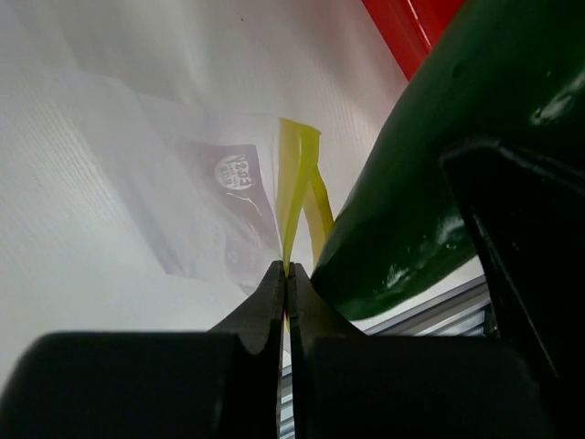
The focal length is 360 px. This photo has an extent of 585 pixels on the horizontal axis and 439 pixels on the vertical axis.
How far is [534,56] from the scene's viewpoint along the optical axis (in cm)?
6.9

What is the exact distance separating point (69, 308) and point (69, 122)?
5.53 inches

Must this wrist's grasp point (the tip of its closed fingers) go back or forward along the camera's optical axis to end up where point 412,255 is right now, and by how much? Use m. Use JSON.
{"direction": "back", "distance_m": 0.048}

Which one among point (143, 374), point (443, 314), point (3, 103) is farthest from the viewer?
point (443, 314)

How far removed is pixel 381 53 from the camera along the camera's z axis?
26.0 centimetres

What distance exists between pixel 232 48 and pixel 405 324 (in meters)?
0.34

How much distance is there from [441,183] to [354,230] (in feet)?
0.10

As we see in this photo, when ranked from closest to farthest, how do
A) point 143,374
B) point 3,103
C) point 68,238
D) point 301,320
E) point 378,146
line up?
point 143,374 < point 301,320 < point 378,146 < point 3,103 < point 68,238

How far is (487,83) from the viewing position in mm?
76

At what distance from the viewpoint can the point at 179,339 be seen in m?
0.03

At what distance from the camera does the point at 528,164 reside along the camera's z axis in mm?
68

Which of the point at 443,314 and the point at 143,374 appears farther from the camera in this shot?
the point at 443,314

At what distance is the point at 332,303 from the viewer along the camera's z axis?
0.12 metres

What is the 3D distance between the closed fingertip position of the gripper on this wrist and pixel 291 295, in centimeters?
4.5

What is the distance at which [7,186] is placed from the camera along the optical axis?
219 mm

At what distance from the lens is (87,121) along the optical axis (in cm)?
21.8

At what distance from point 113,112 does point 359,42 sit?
0.566 ft

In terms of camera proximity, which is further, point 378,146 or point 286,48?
point 286,48

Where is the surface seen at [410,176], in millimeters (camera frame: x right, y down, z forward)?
(30, -12, 92)

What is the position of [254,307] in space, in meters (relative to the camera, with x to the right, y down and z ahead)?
(-0.010, 0.022, 0.092)

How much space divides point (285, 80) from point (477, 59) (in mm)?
187

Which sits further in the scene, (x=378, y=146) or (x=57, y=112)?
(x=57, y=112)

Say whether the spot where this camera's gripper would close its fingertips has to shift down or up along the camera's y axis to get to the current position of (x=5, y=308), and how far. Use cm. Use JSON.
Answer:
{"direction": "down", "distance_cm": 4.2}

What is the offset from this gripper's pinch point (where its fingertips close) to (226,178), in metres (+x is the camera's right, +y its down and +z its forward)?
(-0.048, -0.052, 0.114)

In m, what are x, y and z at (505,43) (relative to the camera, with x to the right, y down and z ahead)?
(0.043, -0.037, 0.072)

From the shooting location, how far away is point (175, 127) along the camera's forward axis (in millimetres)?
237

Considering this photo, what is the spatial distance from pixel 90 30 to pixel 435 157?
0.687 ft
